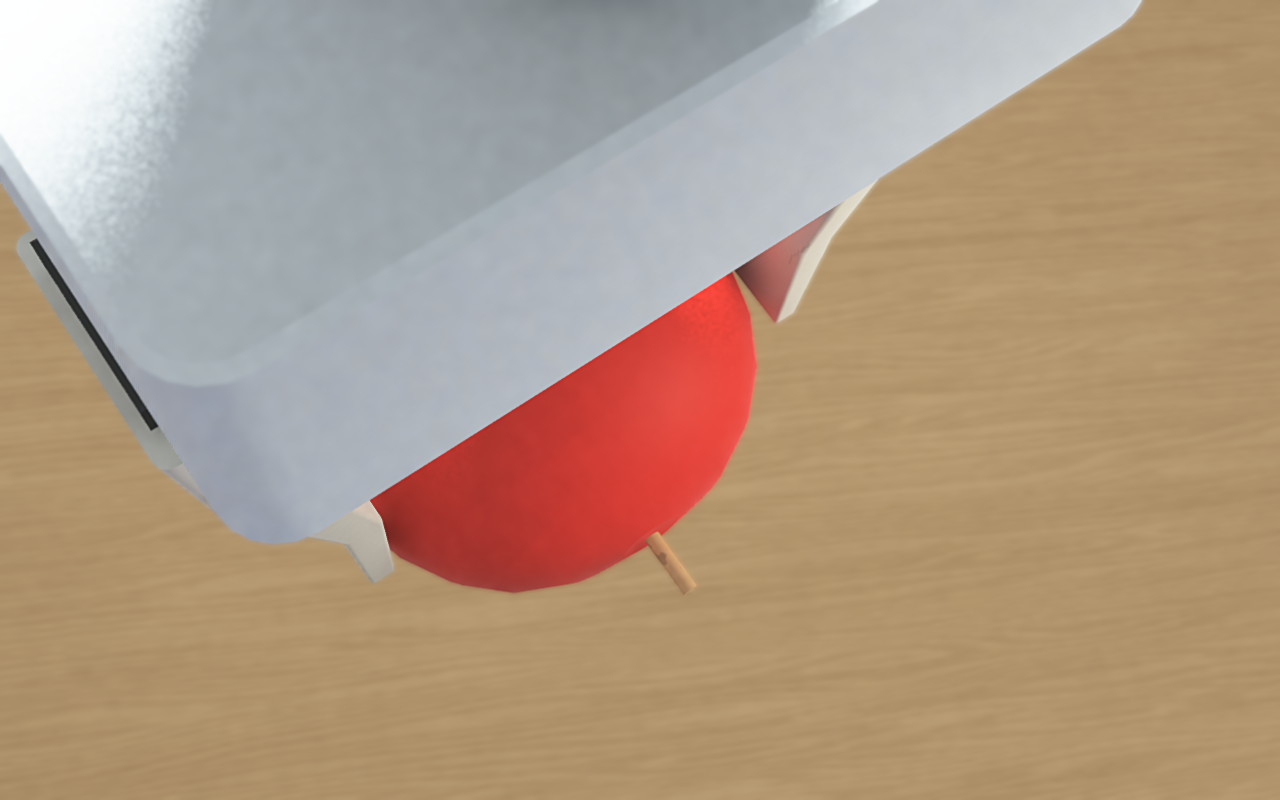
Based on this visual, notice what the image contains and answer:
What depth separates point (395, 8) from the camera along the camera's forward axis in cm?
11.9

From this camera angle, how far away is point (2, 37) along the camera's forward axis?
4.56 inches

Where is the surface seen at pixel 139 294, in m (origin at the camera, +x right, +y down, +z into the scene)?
(-0.033, -0.007, 0.110)

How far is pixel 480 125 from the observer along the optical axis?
0.116 m

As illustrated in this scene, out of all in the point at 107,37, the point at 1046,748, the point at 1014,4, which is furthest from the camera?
the point at 1046,748

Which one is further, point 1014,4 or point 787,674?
point 787,674

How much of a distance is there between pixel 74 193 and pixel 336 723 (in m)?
1.414

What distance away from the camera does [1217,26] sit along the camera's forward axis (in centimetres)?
208.8

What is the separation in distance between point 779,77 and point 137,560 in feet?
4.901

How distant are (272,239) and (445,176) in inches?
0.49

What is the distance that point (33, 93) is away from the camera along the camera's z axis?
4.51 inches

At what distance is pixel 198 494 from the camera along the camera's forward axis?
0.167 metres

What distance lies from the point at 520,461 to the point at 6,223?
5.299ft

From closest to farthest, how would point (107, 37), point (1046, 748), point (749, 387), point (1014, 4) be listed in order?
point (107, 37)
point (1014, 4)
point (749, 387)
point (1046, 748)

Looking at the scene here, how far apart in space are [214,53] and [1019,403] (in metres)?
1.686

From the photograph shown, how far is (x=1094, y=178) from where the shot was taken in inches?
75.92

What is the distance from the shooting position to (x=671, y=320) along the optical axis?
236 millimetres

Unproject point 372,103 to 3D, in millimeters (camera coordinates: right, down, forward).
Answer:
(-18, -20, 116)

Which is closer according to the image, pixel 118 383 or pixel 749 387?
pixel 118 383

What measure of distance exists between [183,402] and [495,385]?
3.5 cm

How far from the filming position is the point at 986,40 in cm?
14.7

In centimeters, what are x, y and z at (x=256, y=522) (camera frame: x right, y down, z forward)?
(-3.2, 1.0, 14.0)

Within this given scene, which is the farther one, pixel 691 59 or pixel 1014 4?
pixel 1014 4
